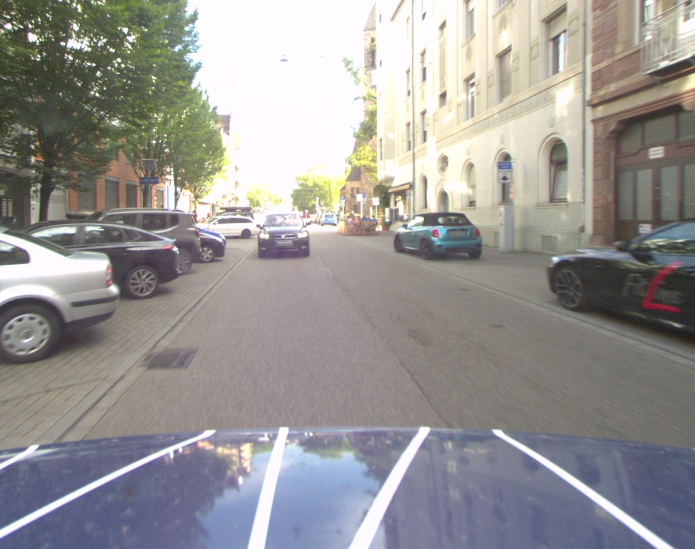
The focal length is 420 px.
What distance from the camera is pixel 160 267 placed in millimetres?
7276

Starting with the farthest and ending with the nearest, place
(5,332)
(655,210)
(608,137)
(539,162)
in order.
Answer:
(539,162), (608,137), (655,210), (5,332)

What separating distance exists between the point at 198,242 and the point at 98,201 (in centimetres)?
1815

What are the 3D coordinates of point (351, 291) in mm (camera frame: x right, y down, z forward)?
(-5, 319, 9048)

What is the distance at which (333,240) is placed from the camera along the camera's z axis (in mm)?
23694

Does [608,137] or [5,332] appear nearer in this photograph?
[5,332]

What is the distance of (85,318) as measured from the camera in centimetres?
425

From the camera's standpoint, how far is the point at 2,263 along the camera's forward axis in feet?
12.5

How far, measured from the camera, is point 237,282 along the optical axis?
10.1 m

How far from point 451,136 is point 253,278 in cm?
1417

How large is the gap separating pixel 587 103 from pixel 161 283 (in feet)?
38.1

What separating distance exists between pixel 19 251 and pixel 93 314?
3.60 ft

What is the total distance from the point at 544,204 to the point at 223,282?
34.0ft

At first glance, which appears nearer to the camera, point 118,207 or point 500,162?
point 500,162

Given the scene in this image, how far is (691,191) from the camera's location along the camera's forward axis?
9.46 metres

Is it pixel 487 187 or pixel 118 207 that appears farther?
pixel 118 207

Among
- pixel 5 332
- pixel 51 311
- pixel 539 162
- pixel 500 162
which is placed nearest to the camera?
pixel 5 332

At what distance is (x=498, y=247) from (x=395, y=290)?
9.34m

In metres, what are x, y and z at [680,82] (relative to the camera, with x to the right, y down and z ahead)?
(6.58, -3.92, 9.07)

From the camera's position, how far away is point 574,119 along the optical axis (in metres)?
12.3

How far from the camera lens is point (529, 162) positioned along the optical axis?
48.0 ft

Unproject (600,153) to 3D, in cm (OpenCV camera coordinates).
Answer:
(626, -313, 1132)

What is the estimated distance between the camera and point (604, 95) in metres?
10.9
